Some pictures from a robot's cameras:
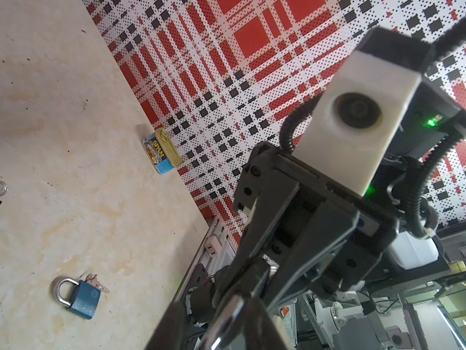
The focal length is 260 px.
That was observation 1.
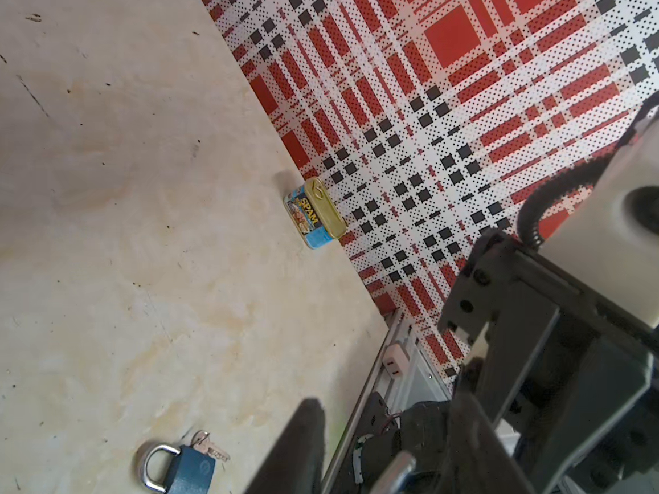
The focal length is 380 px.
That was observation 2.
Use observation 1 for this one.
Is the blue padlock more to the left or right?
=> Left.
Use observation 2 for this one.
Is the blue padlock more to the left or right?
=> Left.
